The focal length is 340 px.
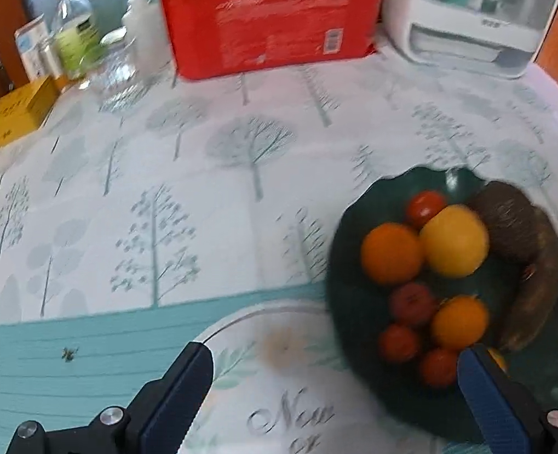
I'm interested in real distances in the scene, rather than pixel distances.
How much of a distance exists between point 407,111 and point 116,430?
0.415m

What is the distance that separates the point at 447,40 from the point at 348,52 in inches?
6.09

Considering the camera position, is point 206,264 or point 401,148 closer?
point 206,264

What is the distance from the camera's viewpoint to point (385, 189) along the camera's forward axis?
10.82 inches

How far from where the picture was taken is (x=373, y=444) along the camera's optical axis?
186 millimetres

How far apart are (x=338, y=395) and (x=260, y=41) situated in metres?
0.410

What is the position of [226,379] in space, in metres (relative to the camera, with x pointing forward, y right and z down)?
(0.220, -0.040, 0.106)

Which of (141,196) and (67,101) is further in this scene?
(67,101)

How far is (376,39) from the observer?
0.496m

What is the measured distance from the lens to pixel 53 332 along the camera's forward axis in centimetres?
24.5

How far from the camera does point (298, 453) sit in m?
0.187

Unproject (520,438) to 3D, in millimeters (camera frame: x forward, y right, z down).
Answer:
(53, 56, 50)

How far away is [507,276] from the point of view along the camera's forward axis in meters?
0.237

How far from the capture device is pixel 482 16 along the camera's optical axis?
0.344 m

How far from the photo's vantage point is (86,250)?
289 mm

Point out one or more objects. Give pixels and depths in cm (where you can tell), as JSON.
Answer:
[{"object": "yellow box", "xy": [12, 116]}, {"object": "tablecloth", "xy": [141, 214], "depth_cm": 30.7}]

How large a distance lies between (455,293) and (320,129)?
0.224m
